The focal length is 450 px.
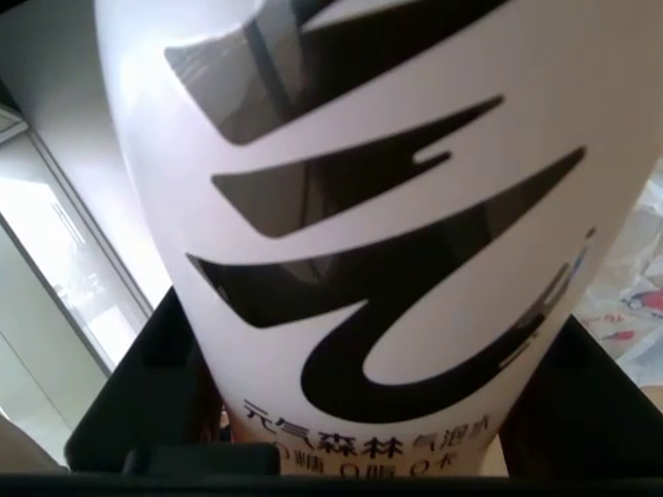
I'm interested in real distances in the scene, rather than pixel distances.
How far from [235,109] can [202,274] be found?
2.4 cm

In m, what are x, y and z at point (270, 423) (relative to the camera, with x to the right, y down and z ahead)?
(-0.010, 0.029, 0.075)

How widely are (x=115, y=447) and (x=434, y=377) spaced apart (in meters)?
0.05

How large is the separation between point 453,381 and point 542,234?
2.6cm

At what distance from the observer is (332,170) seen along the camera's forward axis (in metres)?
0.05

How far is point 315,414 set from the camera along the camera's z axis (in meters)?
0.07

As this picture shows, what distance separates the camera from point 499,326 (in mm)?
61

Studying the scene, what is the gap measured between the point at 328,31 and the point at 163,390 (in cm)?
6.3

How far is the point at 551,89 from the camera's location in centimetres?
4.4

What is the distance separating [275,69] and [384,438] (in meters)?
0.06

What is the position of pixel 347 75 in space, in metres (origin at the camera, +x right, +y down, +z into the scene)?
(0.001, -0.016, 0.041)

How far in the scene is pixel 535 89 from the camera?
4.3cm

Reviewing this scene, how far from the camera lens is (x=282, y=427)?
2.93 inches

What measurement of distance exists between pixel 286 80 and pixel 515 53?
0.070ft

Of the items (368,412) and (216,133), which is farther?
(368,412)

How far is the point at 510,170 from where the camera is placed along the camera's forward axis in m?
0.05

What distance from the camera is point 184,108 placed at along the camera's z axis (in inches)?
1.87

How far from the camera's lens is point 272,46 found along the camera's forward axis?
4.2 cm

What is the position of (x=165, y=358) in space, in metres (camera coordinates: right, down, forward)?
(-0.031, 0.021, 0.084)

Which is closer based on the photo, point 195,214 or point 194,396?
point 195,214
